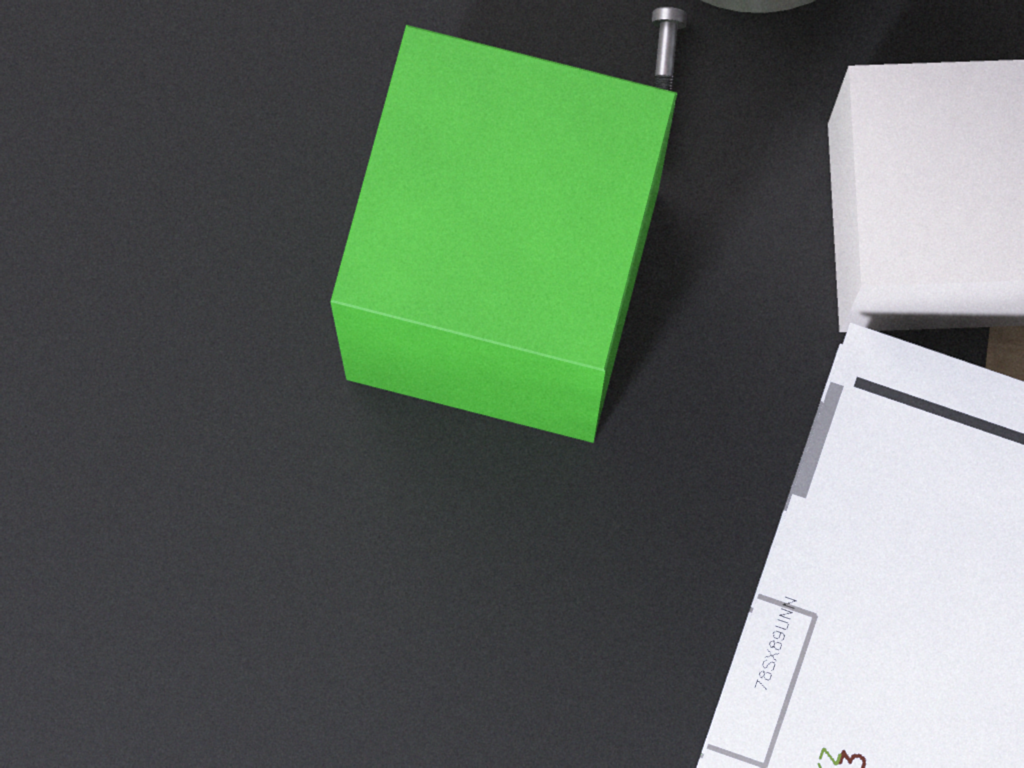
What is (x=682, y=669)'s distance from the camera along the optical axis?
0.773 meters

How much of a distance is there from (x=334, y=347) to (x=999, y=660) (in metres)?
0.158

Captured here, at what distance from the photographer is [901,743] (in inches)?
29.40

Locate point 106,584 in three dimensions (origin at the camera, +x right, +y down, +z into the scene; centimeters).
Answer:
(-8.7, 4.3, 77.6)

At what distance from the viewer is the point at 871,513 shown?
0.756 metres

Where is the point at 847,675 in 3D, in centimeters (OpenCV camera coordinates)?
(6.9, 6.0, 74.9)

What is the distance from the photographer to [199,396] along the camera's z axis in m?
0.784

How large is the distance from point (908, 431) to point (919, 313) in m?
0.028

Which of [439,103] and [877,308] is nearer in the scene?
[439,103]

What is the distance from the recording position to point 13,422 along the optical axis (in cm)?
78.2

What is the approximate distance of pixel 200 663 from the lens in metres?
0.773

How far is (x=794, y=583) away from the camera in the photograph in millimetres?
753

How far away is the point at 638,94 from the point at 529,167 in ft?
0.086

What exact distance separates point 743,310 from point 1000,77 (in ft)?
0.261

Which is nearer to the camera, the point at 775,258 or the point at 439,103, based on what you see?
the point at 439,103

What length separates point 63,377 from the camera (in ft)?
2.573

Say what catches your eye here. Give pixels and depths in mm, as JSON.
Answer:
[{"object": "block", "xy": [500, 232], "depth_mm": 708}]

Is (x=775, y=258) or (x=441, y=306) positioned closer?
(x=441, y=306)
